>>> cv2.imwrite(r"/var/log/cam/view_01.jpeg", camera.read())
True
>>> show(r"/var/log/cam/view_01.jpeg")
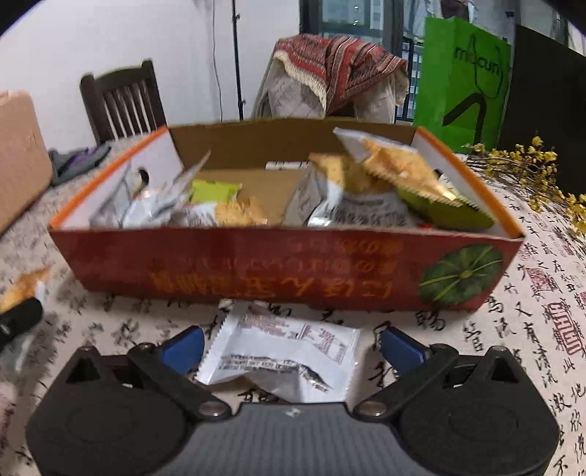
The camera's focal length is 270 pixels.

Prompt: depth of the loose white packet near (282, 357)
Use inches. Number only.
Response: 5.0

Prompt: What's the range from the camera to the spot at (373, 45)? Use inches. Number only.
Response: 31.2

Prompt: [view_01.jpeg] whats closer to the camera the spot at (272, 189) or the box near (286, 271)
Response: box near (286, 271)

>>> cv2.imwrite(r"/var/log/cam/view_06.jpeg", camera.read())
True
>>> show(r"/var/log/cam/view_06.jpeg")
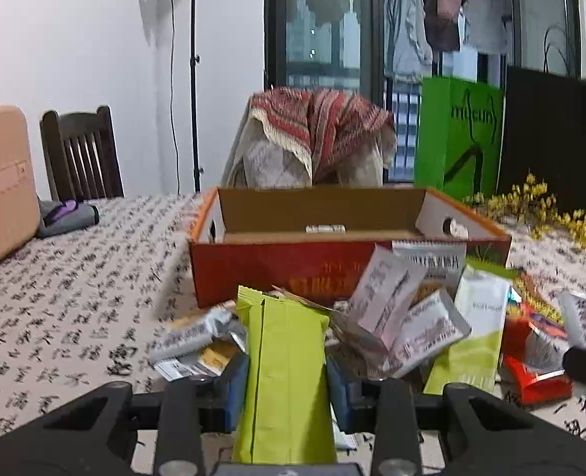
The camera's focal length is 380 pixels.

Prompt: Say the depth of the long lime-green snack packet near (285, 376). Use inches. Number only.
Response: 5.0

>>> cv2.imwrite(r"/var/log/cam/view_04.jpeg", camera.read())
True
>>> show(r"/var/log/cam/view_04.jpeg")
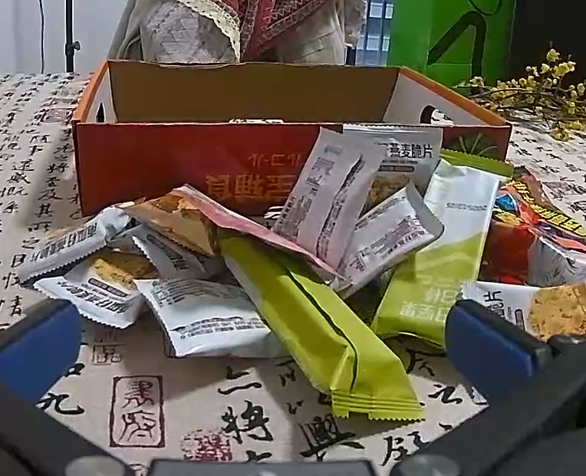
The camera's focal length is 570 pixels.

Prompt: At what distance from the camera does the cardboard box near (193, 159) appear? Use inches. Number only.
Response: 14.9

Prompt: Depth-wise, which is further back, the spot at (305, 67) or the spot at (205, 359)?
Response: spot at (305, 67)

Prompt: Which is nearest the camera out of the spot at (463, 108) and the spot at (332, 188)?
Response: spot at (332, 188)

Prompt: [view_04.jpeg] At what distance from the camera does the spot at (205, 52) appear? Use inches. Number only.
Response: 48.7

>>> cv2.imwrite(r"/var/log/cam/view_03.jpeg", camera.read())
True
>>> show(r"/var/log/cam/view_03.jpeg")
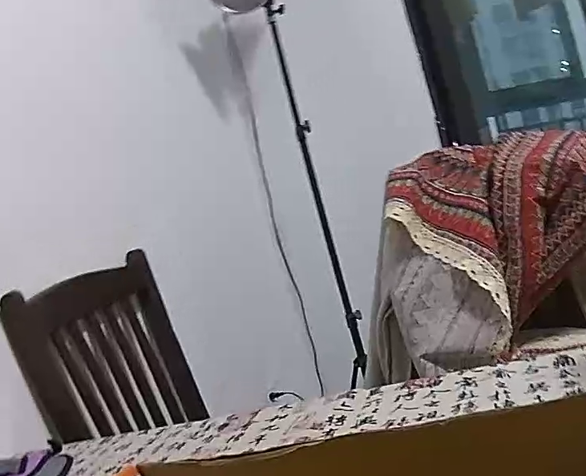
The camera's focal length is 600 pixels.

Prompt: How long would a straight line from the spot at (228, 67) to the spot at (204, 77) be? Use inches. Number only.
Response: 7.4

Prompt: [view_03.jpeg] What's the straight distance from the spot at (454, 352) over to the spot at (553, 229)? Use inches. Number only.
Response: 11.3

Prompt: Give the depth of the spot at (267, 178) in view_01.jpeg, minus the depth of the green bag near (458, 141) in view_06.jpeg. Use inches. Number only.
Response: -14.5

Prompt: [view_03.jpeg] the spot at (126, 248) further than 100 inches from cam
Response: No

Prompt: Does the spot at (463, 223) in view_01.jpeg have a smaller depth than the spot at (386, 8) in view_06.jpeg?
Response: Yes

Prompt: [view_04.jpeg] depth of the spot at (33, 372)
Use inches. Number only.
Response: 4.3

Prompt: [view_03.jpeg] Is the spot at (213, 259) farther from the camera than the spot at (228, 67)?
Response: No

